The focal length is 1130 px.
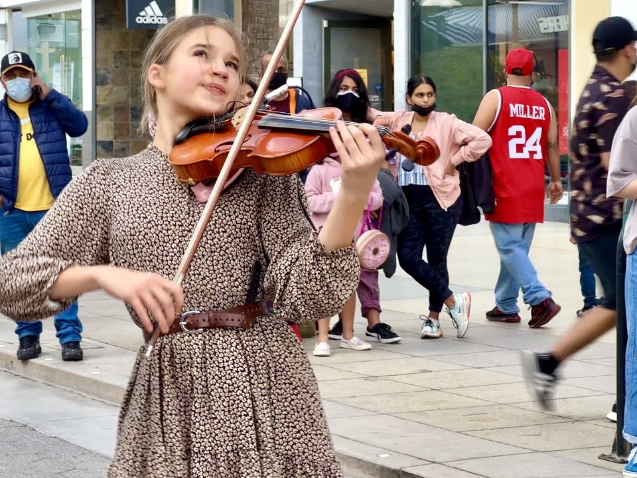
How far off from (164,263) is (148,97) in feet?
1.61

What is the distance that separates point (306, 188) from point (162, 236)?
5.04 meters

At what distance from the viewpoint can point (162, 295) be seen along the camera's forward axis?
215 centimetres

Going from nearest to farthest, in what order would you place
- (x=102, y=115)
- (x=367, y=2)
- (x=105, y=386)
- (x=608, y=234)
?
(x=608, y=234) → (x=105, y=386) → (x=367, y=2) → (x=102, y=115)

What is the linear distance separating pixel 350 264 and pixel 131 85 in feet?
85.4

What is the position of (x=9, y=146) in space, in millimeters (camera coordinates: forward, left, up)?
(8083, 2188, 656)

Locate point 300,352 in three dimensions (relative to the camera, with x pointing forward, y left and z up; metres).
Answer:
(2.56, 0.04, -0.26)

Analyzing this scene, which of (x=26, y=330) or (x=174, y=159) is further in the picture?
(x=26, y=330)

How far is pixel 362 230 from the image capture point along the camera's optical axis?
7.74 m

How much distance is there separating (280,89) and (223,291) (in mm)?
1174

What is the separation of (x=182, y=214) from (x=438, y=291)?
584cm

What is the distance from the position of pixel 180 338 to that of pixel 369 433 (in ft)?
10.5

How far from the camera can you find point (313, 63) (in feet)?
68.2

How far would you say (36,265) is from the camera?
239 cm

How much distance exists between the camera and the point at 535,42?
16.9 m

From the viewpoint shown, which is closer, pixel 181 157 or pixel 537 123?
pixel 181 157

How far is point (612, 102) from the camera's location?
5.38 metres

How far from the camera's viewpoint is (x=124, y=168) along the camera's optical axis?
2.60 m

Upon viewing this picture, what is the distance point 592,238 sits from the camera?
5.42 metres

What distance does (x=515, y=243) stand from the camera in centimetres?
848

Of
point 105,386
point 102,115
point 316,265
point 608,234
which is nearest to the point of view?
point 316,265

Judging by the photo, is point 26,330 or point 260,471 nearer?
point 260,471

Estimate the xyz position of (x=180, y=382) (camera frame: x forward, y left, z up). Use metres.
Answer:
(2.49, 0.30, -0.31)
